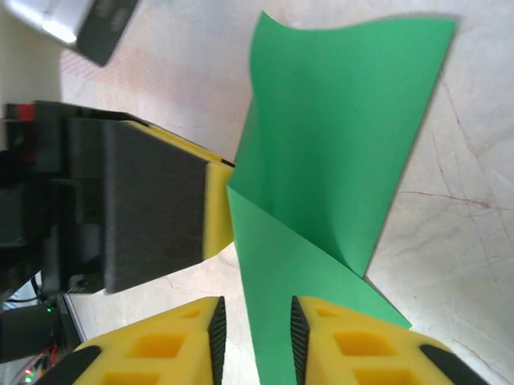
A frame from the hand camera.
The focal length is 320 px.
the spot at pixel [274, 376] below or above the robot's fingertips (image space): below
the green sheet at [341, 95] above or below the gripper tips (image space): above
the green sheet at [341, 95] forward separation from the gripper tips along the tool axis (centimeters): 7
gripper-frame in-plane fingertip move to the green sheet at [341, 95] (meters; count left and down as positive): (-0.04, -0.05)
